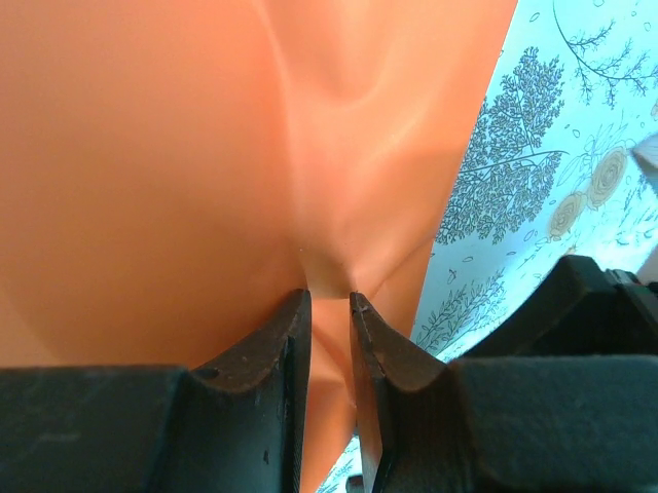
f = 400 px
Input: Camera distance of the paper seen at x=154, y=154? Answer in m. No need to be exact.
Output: 0.10
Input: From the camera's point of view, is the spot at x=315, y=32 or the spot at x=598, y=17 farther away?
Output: spot at x=598, y=17
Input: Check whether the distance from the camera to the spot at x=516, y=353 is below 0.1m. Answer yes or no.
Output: no
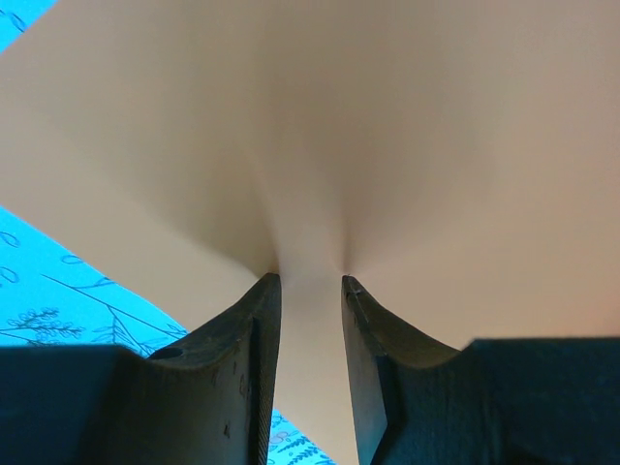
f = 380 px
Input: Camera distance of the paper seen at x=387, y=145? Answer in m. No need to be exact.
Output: 0.13
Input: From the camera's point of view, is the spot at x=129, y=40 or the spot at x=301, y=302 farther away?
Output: spot at x=301, y=302
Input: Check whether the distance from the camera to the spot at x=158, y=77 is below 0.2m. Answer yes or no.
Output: yes
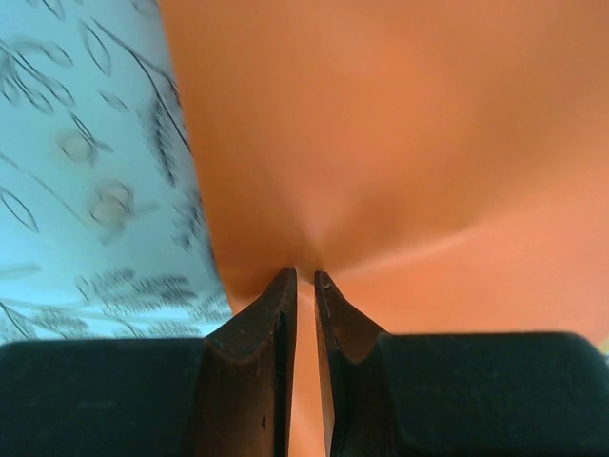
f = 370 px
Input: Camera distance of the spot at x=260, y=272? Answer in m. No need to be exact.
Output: 0.15
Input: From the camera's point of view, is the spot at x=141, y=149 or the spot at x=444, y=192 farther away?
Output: spot at x=444, y=192
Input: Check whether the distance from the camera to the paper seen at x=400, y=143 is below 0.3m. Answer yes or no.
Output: yes
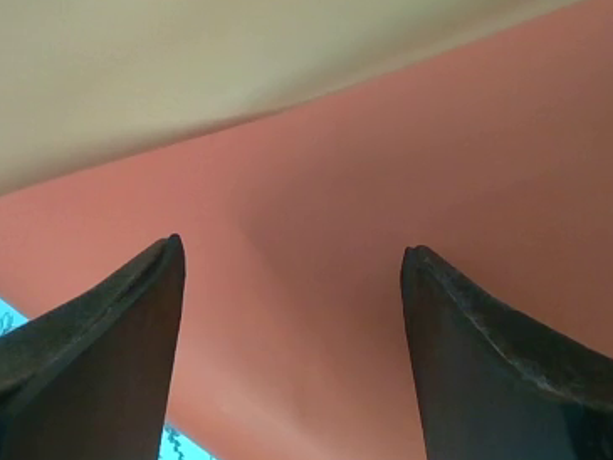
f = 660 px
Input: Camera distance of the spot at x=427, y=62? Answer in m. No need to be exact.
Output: 0.15
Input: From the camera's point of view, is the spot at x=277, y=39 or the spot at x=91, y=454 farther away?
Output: spot at x=277, y=39
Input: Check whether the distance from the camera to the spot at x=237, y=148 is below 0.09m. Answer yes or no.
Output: no
